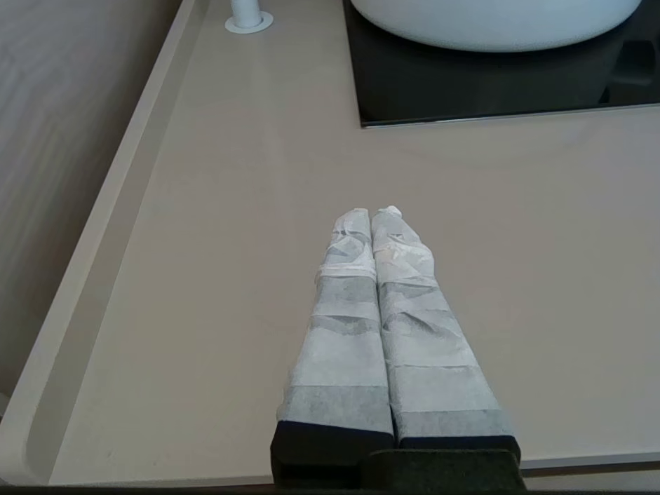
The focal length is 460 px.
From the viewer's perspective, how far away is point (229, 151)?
38.2 centimetres

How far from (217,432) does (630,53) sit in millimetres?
491

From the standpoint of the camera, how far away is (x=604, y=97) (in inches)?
15.47

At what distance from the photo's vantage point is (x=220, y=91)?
44.0 centimetres

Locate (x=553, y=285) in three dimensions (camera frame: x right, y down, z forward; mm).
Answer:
(138, 24, 279)

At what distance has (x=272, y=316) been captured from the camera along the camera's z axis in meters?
0.278

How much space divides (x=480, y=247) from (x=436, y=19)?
0.816ft

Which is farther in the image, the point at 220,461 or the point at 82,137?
the point at 82,137

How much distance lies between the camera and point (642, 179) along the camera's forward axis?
33.2cm

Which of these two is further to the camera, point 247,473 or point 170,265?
point 170,265

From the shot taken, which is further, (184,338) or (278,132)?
(278,132)

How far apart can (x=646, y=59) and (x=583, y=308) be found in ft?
0.999

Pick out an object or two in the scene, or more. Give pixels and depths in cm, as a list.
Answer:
- raised lip (92, 254): 28.5 cm

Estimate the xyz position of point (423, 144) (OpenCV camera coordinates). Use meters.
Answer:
(0.076, -0.084, 0.371)

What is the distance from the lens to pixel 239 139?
391 mm

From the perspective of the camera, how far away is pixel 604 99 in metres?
0.391

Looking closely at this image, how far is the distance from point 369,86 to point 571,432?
327 mm

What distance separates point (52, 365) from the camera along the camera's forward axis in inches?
9.40
